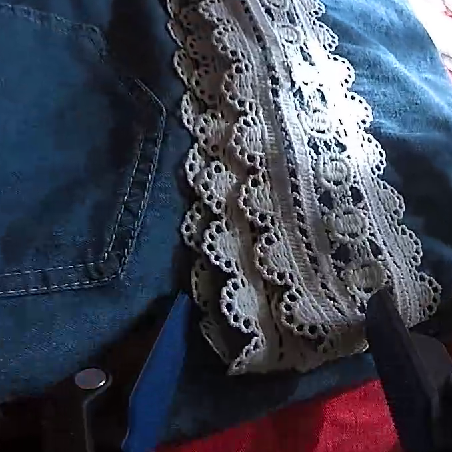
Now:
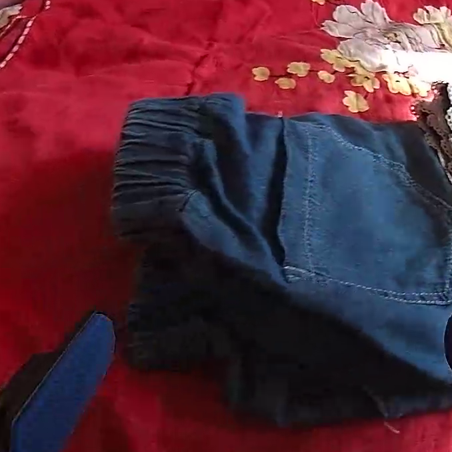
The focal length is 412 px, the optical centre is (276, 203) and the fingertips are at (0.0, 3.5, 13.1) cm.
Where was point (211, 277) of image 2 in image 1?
out of view
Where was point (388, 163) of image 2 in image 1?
[70, 27]
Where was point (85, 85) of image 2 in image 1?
out of view
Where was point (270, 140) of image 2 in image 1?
out of view
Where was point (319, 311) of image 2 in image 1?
out of view
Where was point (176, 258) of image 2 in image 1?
out of view
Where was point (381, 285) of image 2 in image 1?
out of view
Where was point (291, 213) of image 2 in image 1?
out of view
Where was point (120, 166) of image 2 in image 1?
out of view
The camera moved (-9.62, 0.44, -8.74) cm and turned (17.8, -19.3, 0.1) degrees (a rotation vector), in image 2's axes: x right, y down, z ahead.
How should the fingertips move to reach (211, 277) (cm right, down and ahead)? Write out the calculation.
In image 1: out of view, so can't triangulate
Depth ≈ 15.4 cm
Right of the camera = (x - centre x) · depth / focal length = (211 - 276) · 15.4 / 412 = -2.4 cm
Down from the camera = (y - centre y) · depth / focal length = (277 - 203) · 15.4 / 412 = 2.8 cm
From the fingertips = (right, down, depth) - fingertips = (-2.4, 2.8, 15.4) - (0.0, 3.5, 13.1) = (-2.4, -0.7, 2.3) cm
Between the fingers? no
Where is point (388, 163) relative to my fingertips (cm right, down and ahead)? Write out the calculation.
In image 1: (70, 27)
Lens distortion: too large to triangulate
Depth ≈ 24.3 cm
Right of the camera ≈ 6.8 cm
Down from the camera ≈ -2.4 cm
From the fingertips = (right, down, depth) - fingertips = (6.8, -2.4, 24.3) - (0.0, 3.5, 13.1) = (6.8, -5.9, 11.2) cm
Between the fingers? no
